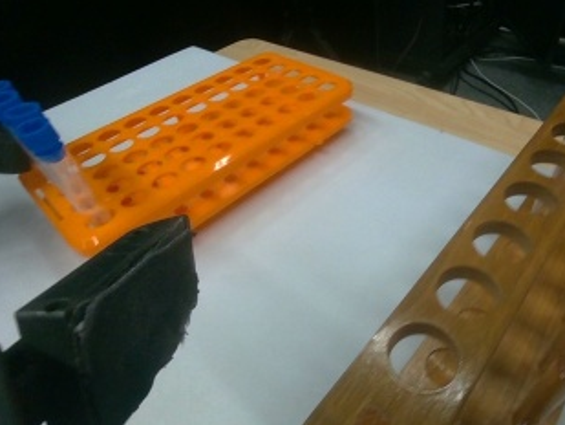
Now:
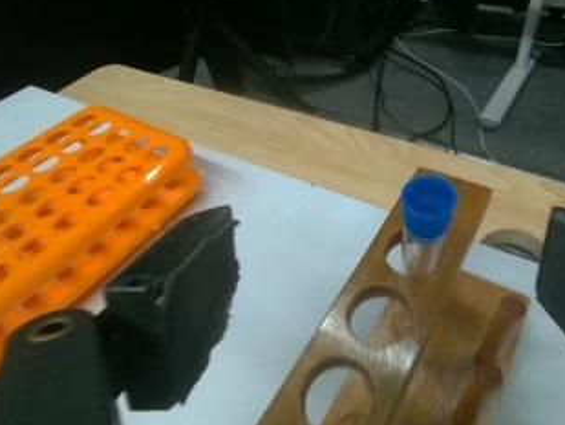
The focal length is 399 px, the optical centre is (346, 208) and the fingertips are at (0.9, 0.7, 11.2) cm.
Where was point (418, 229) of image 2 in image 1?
out of view
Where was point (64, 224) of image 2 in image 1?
[263, 122]
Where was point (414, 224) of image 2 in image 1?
out of view
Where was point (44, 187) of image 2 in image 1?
[242, 100]
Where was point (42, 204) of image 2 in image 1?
[243, 109]
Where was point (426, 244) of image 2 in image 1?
out of view
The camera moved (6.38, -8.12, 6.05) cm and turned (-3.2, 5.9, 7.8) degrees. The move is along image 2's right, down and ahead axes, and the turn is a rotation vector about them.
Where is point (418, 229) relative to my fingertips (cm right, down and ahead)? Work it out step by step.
Same point in image 1: out of view, so can't triangulate
Depth by eye ~ 12.1 cm
Right of the camera = (x - centre x) * depth / focal length = (418 - 346) * 12.1 / 399 = 2.2 cm
Down from the camera = (y - centre y) * depth / focal length = (229 - 208) * 12.1 / 399 = 0.6 cm
From the fingertips = (right, down, depth) - fingertips = (2.2, 0.6, 12.1) - (0.9, 0.7, 11.2) = (1.3, -0.1, 0.9) cm
Between the fingers? maybe
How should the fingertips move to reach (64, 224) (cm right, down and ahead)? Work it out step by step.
Same point in image 1: (263, 122)
Lens distortion: small
Corrected for the turn = (263, 122) rotated by (3.2, -5.9, -7.8) degrees = (205, 111)
Disparity in x = 205 - 64 = 141 px
Pixels from centre = 205 - 346 = -141 px
Depth = (focal length * move right - pixels from centre * move ahead) / disparity = (399 * 6.38 - (-141) * 6.05) / 141 = (2545.62 - (-853.05)) / 141 = 3398.67 / 141 = 24.1 cm
Right of the camera ~ -17.2 cm
Down from the camera ~ 1.0 cm
From the fingertips = (right, down, depth) - fingertips = (-17.2, 1.0, 24.1) - (0.9, 0.7, 11.2) = (-18.1, 0.3, 12.9) cm
Between the fingers? no
